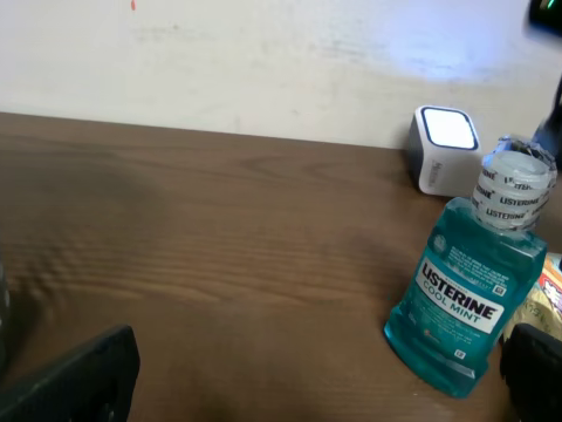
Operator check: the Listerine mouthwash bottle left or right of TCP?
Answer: right
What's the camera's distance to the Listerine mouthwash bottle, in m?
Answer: 0.219 m
